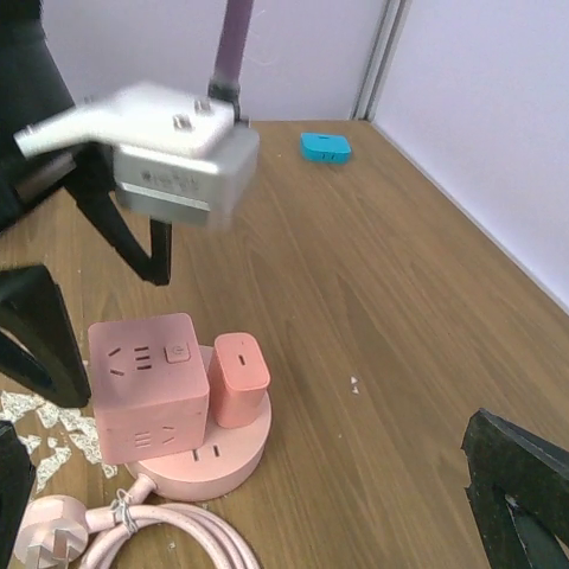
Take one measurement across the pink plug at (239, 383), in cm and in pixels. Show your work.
Real span: about 5.8 cm
Opposite edges: (239, 333), (239, 427)
Span in the image = 427 - 333 = 94 px
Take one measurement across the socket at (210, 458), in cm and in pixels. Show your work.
Real span: about 8.1 cm
Opposite edges: (155, 492), (270, 423)
Span in the image = sqrt((270 - 155)^2 + (492 - 423)^2) = 134 px
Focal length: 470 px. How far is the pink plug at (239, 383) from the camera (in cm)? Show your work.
Depth = focal length * real span / span in the image = 470 * 5.8 / 94 = 29.0 cm
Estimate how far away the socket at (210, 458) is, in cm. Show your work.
Depth = focal length * real span / span in the image = 470 * 8.1 / 134 = 28.4 cm
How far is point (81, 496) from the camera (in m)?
0.278
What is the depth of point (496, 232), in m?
0.568
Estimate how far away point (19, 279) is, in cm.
14.7
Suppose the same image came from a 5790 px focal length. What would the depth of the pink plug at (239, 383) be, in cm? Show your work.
Depth = focal length * real span / span in the image = 5790 * 5.8 / 94 = 357.3 cm
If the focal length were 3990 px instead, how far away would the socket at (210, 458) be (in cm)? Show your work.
Depth = focal length * real span / span in the image = 3990 * 8.1 / 134 = 241.2 cm
